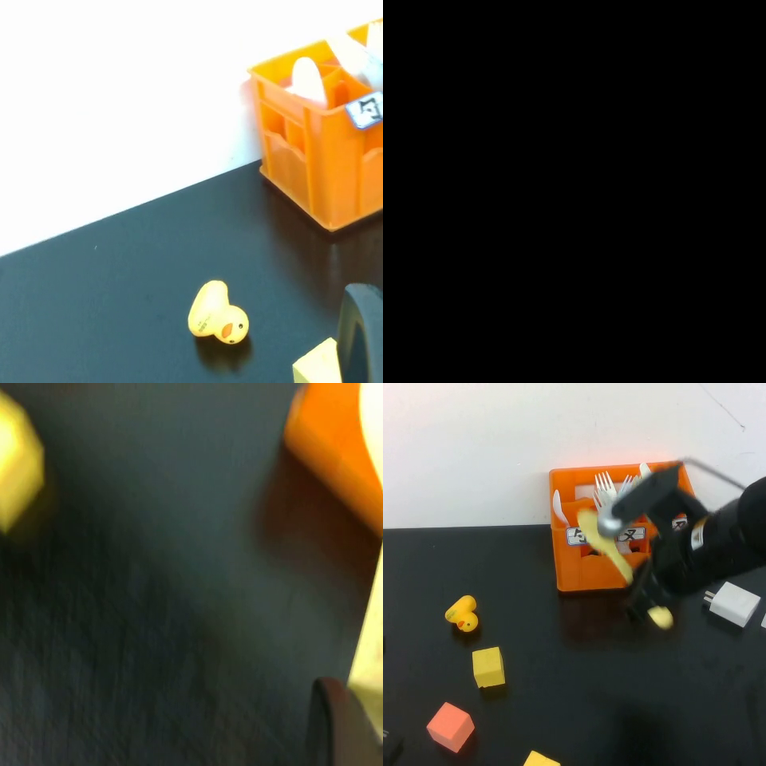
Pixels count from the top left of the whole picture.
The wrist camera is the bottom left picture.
(1) depth from camera for the point at (175, 750)
Answer in millimetres. Digits only.
Solution: 255
(2) Need depth of the point at (134, 491) from the camera. Answer in millimetres. Digits only.
Solution: 287
(3) Length of the straight line joining the point at (175, 750) and the point at (263, 521)? Answer in millimetres. Digits only.
Solution: 139
(4) Can you tell how far the point at (263, 521) is from the camera? Answer in millimetres. Digits only.
Solution: 288
